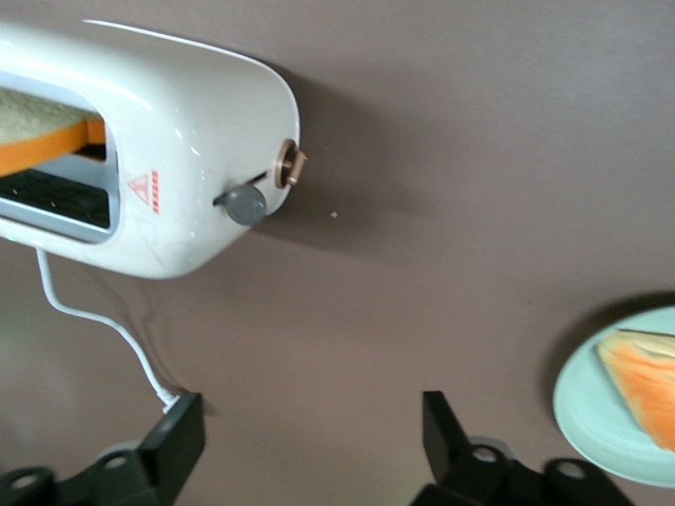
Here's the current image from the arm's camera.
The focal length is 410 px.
sideways offset of the green plate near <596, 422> from fingertips (cm; count right as positive):
25
fingertip distance (the orange pastry near <638, 358>) (cm):
31
gripper advance to level with the green plate (cm):
22
vertical fingertip jog to the green plate in wrist frame (cm; use signs: + is up):
-14
